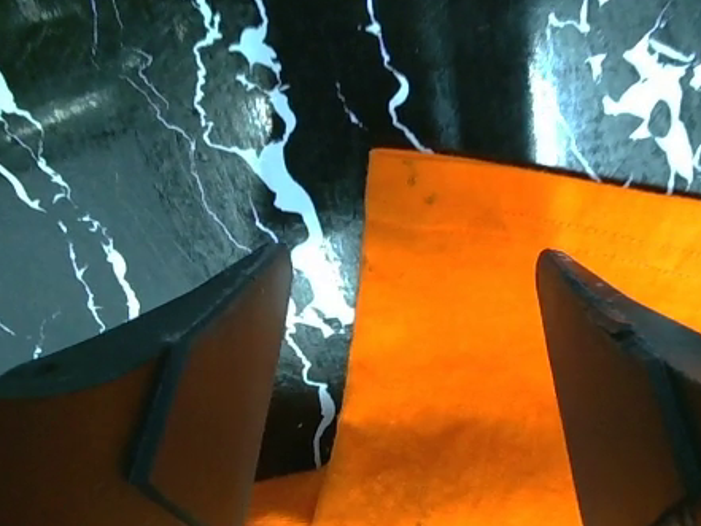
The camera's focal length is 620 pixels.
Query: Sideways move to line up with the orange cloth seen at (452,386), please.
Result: 11 mm to the right
